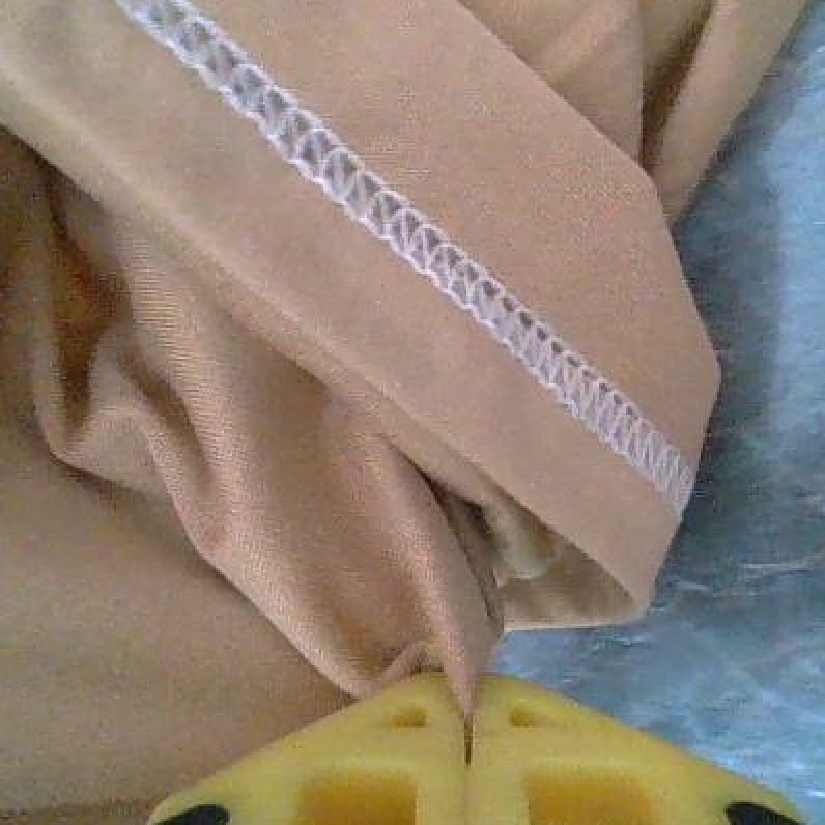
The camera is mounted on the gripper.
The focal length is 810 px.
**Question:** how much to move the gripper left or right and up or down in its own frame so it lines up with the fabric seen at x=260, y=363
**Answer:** 2 cm to the left; 4 cm up

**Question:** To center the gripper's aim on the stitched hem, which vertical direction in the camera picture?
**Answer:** Up

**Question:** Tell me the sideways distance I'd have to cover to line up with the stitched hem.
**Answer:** 3 cm to the left

